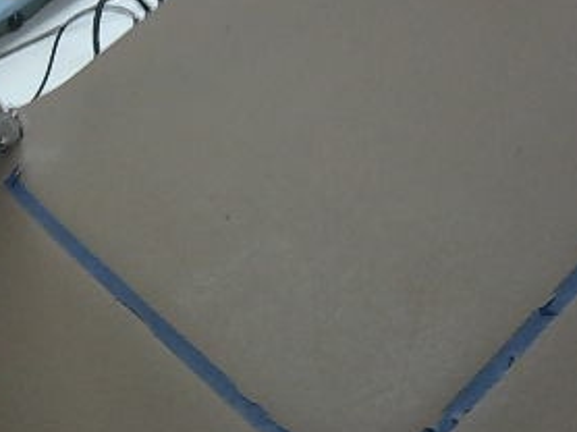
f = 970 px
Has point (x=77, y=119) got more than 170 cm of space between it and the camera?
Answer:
no
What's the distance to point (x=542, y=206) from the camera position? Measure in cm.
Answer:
50.6
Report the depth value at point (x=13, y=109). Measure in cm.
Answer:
68.0
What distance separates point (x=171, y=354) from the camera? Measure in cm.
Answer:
51.9
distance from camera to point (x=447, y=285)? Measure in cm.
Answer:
49.4
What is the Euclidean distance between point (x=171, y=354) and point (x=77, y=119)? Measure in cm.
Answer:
22.7
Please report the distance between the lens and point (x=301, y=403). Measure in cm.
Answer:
47.6
